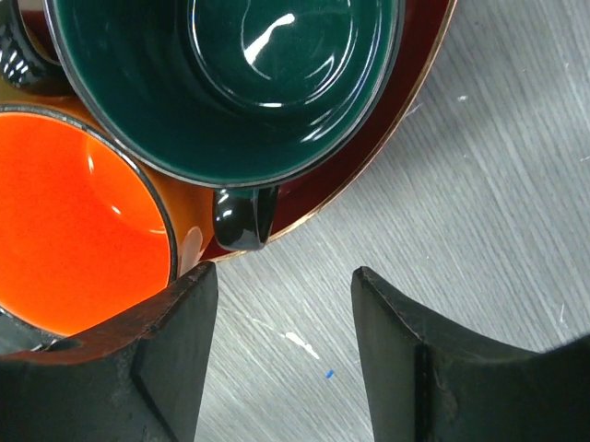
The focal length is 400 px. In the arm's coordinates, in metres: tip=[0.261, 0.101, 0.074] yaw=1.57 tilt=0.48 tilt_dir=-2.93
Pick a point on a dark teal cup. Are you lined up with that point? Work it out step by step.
Dark teal cup: pixel (274, 55)
Spot straight below the gripper: (293, 233)
Error right in the picture: about -0.005 m
Error up in the picture: about 0.076 m
Picture right, in the arm's axes = (cos(yaw), sin(yaw)) = (cos(1.57), sin(1.57)) = (0.001, 1.000)
Picture up, in the arm's axes = (-sin(yaw), cos(yaw)) = (-1.000, 0.001)
Move = error right * picture right + error up * picture up = -0.005 * (0.001, 1.000) + 0.076 * (-1.000, 0.001) = (-0.076, -0.005) m
Target = tip + move = (0.261, 0.101) + (-0.076, -0.005) = (0.185, 0.096) m
Distance to move = sqrt((-0.076)^2 + (-0.005)^2) = 0.076 m
Lined up (within 0.02 m)? 0.076 >= 0.02, so no
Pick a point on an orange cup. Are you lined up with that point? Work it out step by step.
Orange cup: pixel (44, 203)
Spot straight below the gripper: (293, 233)
Error right in the picture: about -0.105 m
Error up in the picture: about 0.018 m
Picture right, in the arm's axes = (cos(yaw), sin(yaw)) = (cos(1.57), sin(1.57)) = (0.001, 1.000)
Picture up, in the arm's axes = (-sin(yaw), cos(yaw)) = (-1.000, 0.001)
Move = error right * picture right + error up * picture up = -0.105 * (0.001, 1.000) + 0.018 * (-1.000, 0.001) = (-0.018, -0.105) m
Target = tip + move = (0.261, 0.101) + (-0.018, -0.105) = (0.243, -0.004) m
Distance to move = sqrt((-0.018)^2 + (-0.105)^2) = 0.107 m
Lined up (within 0.02 m)? 0.107 >= 0.02, so no
